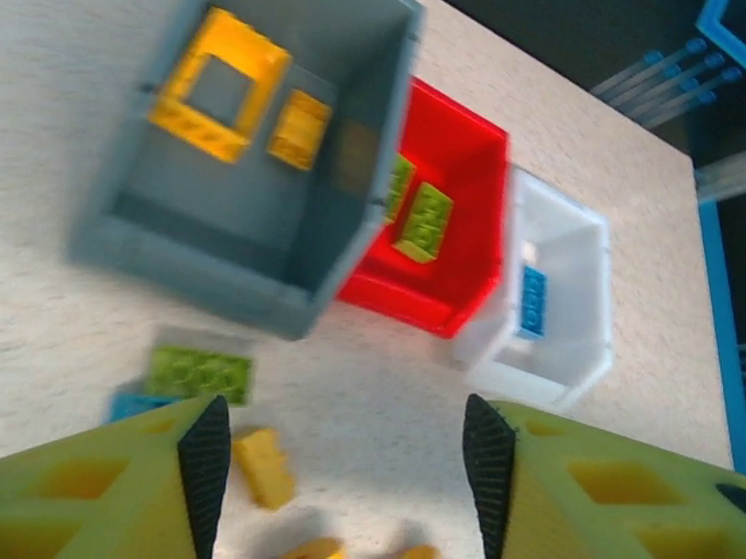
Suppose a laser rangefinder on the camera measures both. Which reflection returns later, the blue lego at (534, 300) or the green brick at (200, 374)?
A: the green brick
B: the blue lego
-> B
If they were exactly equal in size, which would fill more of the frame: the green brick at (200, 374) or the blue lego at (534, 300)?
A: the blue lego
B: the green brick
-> B
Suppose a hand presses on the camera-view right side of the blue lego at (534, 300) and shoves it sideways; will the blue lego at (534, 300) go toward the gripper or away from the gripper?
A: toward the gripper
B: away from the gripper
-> A
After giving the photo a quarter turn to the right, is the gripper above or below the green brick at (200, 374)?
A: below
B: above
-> A
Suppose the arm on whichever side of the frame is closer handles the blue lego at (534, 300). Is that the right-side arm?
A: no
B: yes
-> B
